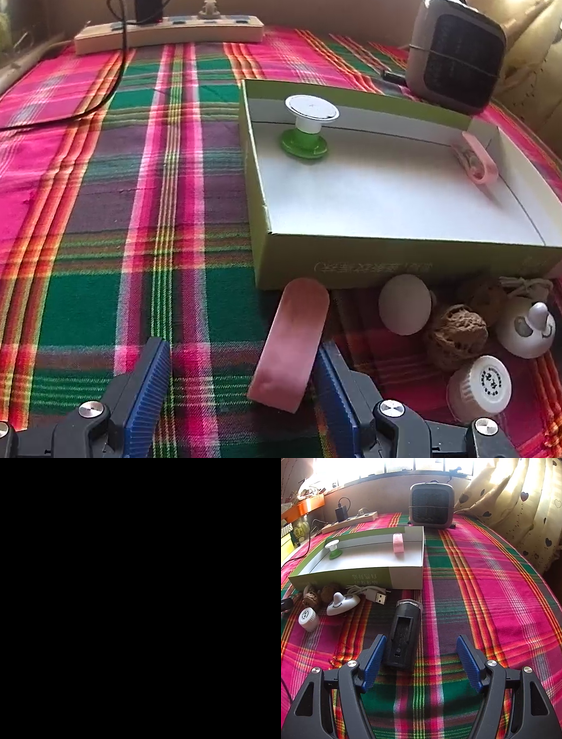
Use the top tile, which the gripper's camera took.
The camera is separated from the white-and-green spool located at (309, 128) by 20.4 centimeters.
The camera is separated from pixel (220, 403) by 10.9 centimeters.
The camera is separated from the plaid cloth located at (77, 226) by 15.2 centimeters.
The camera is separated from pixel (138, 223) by 16.0 centimeters.
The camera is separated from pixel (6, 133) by 20.3 centimeters.
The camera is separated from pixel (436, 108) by 24.5 centimeters.
